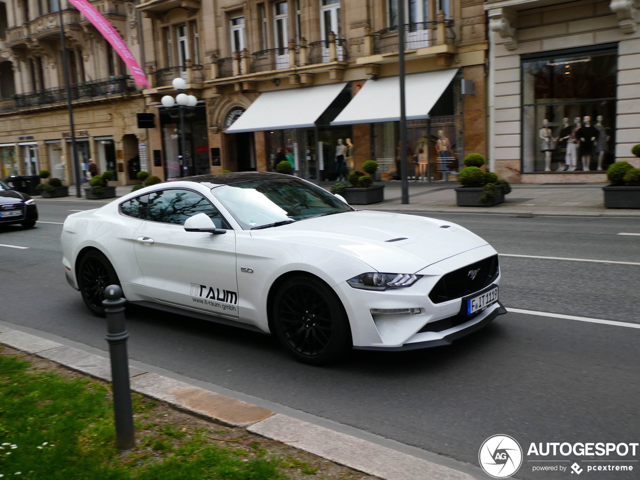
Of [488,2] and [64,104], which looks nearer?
[488,2]

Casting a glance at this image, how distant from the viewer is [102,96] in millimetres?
36812

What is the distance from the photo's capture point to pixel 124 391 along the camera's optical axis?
3.41 m

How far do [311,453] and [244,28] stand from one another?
28680mm

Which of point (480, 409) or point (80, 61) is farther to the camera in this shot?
point (80, 61)

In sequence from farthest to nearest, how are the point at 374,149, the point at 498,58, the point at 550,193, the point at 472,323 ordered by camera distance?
the point at 374,149
the point at 498,58
the point at 550,193
the point at 472,323

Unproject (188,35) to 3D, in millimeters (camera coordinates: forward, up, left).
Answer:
(31953, 10650, 6862)

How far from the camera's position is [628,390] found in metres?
4.05

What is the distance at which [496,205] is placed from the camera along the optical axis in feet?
52.6

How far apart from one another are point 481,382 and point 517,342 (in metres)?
0.94

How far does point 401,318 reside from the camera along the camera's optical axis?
4336mm

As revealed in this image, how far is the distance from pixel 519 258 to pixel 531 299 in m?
2.42

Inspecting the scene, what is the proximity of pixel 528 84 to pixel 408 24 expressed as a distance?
16.8 ft

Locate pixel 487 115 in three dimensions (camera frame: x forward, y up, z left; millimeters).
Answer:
(22203, 4508, -6073)

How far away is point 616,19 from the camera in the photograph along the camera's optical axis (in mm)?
18812

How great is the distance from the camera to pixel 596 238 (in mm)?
10195

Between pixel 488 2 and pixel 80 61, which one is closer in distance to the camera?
pixel 488 2

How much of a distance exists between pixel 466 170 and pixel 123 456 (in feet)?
46.2

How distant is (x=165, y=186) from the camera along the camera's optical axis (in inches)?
238

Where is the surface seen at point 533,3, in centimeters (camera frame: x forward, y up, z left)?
(1950, 753, -678)

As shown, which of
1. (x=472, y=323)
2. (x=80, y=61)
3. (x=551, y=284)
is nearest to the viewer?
(x=472, y=323)

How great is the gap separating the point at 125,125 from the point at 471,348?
34.6m

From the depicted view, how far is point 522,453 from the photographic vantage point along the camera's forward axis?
335 centimetres
